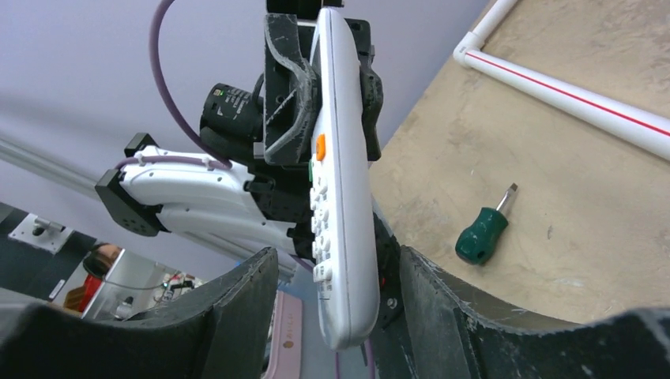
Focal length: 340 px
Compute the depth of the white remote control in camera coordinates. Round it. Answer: 5 inches
